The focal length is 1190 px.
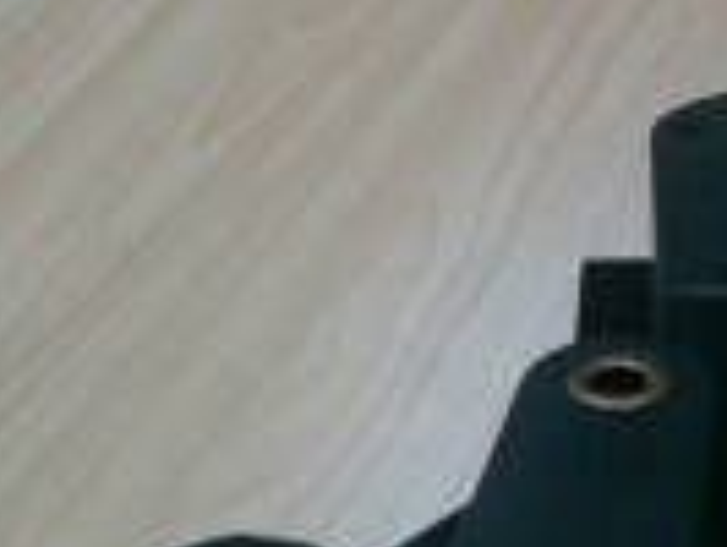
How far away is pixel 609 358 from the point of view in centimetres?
7.9

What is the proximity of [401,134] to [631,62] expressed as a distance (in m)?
0.054

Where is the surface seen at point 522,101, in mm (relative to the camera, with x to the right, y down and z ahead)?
(36, -39, 267)

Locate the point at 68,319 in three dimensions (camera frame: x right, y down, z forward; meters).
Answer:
(-0.059, 0.009, 0.273)

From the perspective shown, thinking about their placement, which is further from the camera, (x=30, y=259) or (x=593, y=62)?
(x=30, y=259)

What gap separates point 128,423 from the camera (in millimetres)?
252

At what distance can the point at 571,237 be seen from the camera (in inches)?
9.49

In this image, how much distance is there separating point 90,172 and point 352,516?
4.57 inches

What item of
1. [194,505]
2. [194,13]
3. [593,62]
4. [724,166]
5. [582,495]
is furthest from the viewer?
[194,13]

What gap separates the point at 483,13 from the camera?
0.940ft

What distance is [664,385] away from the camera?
0.243 feet

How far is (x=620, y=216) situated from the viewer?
240 millimetres

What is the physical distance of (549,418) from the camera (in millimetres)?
73

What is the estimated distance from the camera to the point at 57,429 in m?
0.258

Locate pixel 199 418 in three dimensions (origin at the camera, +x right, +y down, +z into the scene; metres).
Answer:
(-0.029, 0.028, 0.247)

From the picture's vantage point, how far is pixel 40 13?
33.7 cm

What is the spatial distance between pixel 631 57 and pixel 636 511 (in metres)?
0.213

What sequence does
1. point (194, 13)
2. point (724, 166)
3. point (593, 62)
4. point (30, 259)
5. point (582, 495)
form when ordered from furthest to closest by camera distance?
point (194, 13), point (30, 259), point (593, 62), point (724, 166), point (582, 495)

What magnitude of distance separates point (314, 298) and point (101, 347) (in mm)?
45

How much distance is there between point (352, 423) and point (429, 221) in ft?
0.155

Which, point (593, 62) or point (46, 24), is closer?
point (593, 62)

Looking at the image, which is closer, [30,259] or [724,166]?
[724,166]

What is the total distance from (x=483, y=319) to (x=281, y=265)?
4.8cm
